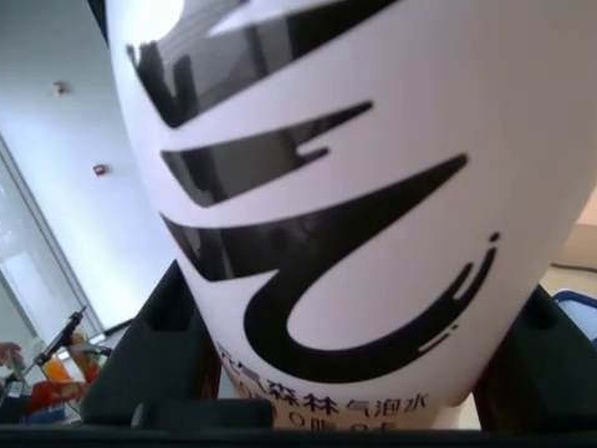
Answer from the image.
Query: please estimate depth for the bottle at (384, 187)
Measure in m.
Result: 0.048 meters
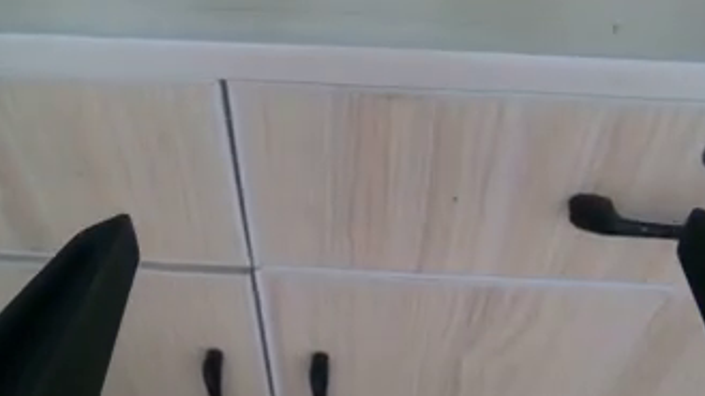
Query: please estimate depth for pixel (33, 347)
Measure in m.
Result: 0.090 meters
